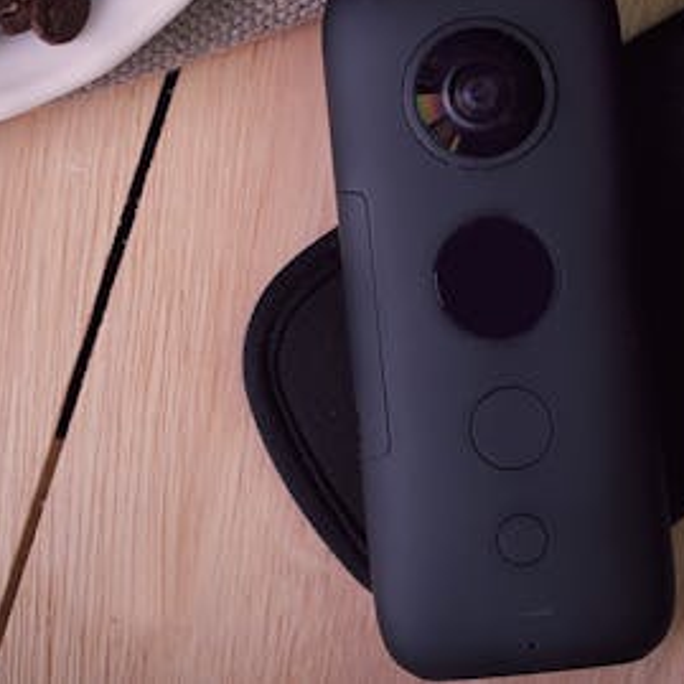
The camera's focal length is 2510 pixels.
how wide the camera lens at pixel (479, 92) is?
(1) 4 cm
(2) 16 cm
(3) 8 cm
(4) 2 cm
4
